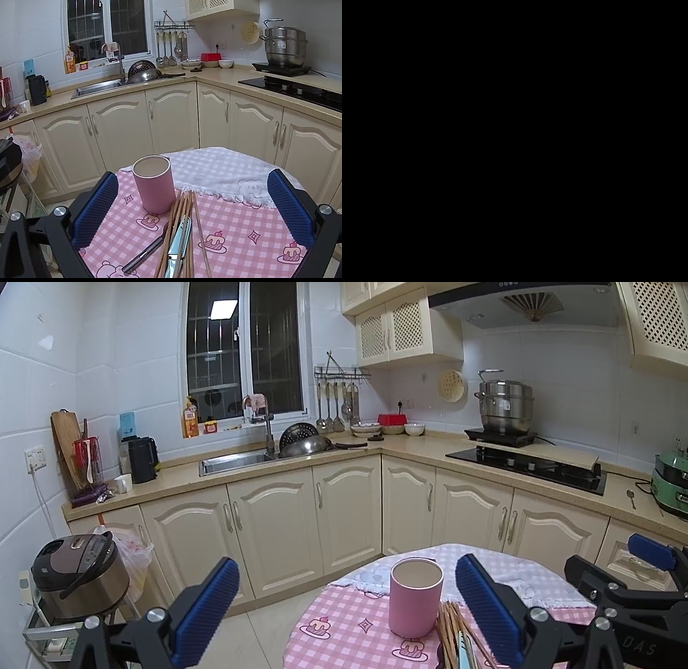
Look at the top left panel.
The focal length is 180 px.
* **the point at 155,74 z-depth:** 1.406m
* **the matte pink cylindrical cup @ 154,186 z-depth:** 0.359m
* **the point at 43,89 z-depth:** 1.188m
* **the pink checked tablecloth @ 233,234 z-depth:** 0.318m
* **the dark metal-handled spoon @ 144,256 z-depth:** 0.297m
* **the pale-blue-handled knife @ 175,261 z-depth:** 0.274m
